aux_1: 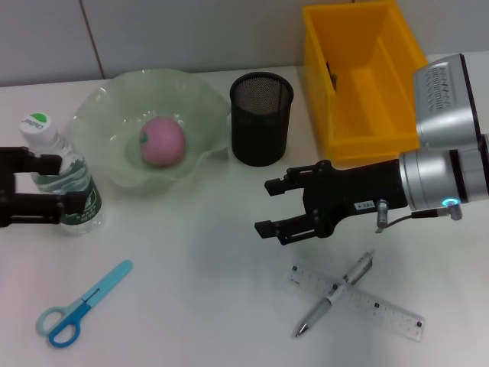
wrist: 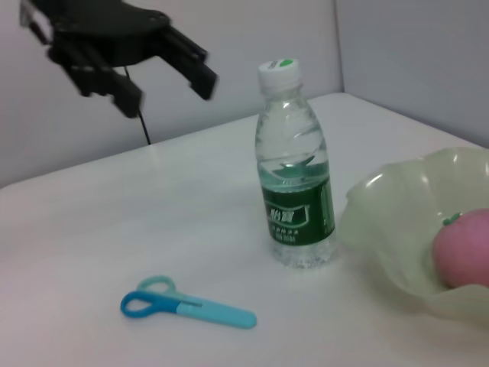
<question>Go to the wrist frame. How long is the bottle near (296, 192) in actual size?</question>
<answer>close to 176 mm</answer>
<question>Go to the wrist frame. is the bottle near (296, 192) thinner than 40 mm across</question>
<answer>no</answer>
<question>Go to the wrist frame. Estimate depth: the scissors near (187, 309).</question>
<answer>377 mm or so.</answer>
